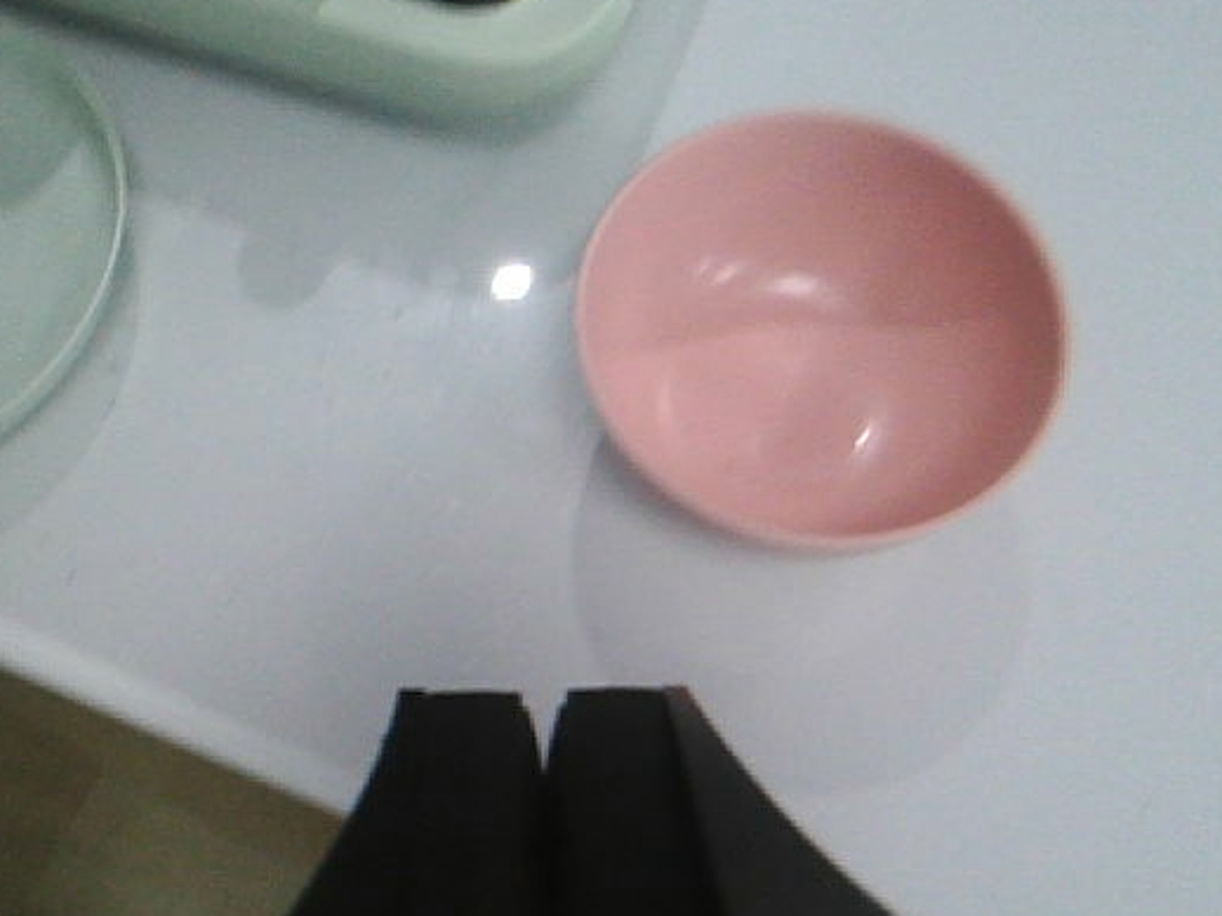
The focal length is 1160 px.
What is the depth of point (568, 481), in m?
0.367
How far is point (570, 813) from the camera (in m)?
0.093
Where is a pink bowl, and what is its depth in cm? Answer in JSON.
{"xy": [820, 316], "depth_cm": 37.5}
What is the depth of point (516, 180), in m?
0.409
